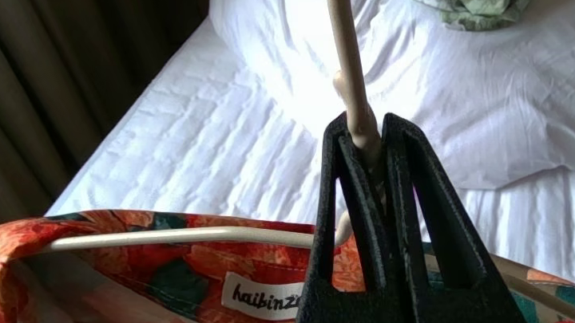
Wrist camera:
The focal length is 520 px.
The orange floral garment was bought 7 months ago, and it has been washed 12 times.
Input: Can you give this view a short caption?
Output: Floral garment on a hanger above a white bed
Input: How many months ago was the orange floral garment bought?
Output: It was bought 7 months ago.
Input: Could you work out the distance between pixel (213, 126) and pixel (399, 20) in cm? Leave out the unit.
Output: 46.4
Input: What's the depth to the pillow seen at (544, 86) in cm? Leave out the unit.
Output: 83.7
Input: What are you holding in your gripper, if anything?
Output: a whitish clothes hanger
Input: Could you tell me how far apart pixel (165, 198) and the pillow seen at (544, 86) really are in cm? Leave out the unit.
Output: 71.7
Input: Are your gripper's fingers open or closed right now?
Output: closed on an object
